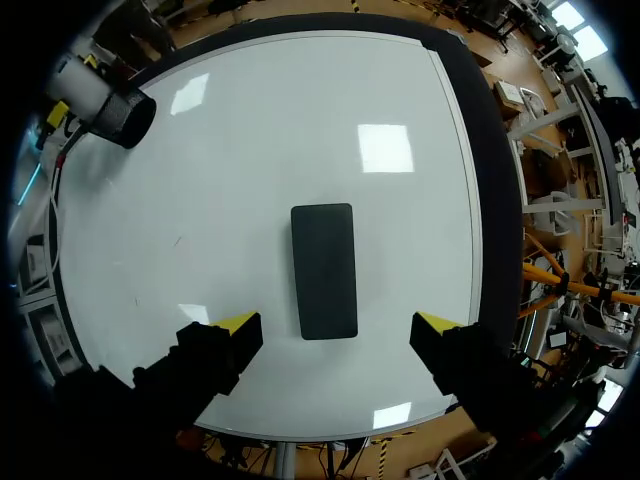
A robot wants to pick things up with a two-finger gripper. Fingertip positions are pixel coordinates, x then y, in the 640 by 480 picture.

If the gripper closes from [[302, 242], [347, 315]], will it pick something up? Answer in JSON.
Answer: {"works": false, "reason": "too_narrow"}

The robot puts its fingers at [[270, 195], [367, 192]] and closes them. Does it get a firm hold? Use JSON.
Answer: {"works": false, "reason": "slips"}

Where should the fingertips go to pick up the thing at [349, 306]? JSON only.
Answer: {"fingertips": [[286, 271], [362, 266]]}

